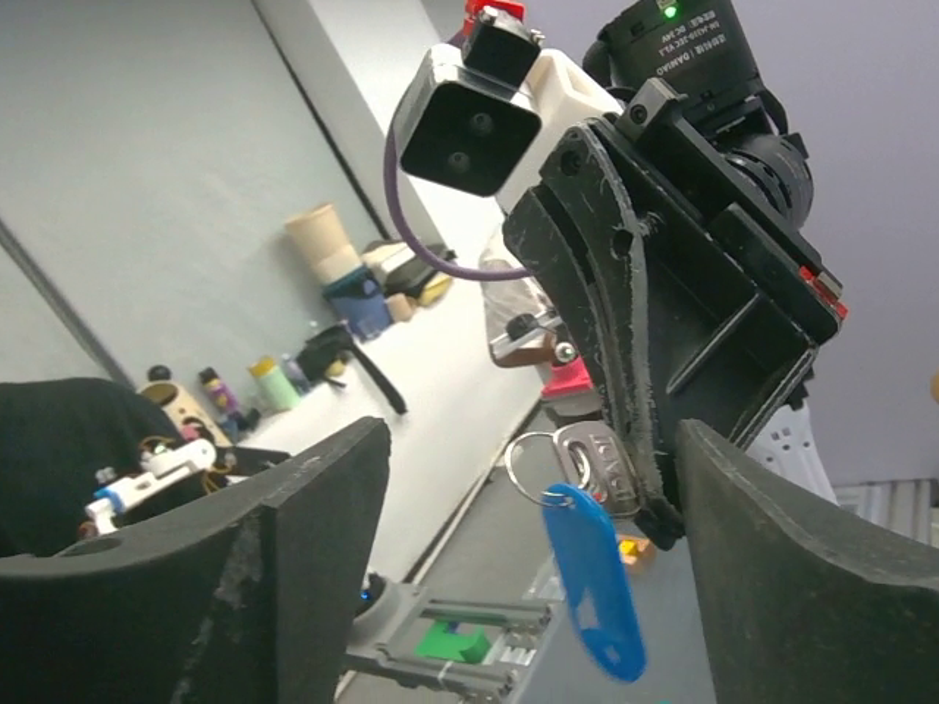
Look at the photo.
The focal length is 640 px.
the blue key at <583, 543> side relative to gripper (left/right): right
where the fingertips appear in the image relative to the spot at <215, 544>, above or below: above
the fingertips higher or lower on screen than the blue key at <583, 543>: higher
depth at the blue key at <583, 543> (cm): 13.3
